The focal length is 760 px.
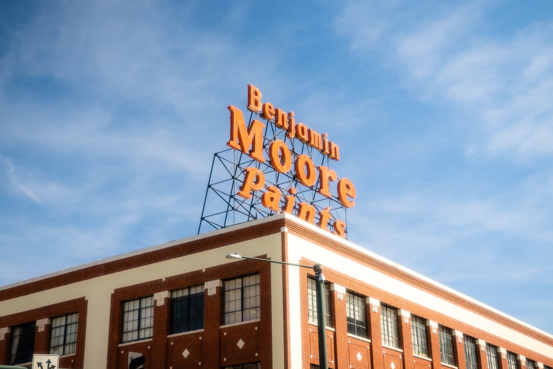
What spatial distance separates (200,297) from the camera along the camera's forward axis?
3744 centimetres

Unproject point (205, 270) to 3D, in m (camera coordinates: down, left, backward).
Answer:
(4.23, 3.48, -37.50)

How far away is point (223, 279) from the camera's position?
36967mm

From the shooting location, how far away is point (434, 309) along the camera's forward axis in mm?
45237

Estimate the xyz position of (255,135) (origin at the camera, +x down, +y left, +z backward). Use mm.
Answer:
(-2840, 1195, -44253)

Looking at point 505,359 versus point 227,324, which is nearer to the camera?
point 227,324

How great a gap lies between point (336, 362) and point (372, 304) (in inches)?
190

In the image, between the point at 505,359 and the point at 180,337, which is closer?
the point at 180,337

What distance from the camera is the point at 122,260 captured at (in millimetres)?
40597

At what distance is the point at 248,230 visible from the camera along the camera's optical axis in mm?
36812

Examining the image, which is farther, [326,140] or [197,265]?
[326,140]

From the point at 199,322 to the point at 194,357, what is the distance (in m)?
1.76

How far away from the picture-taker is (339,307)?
37.4 meters

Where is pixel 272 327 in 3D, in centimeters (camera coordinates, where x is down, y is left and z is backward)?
(642, 20, -3418)

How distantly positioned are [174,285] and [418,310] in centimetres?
1441

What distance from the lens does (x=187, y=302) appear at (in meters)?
37.8

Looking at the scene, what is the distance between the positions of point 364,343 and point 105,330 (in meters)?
13.4

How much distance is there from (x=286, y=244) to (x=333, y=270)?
12.4 ft

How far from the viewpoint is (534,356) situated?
5448cm

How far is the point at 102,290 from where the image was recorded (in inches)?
1607

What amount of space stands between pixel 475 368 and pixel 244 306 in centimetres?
1902
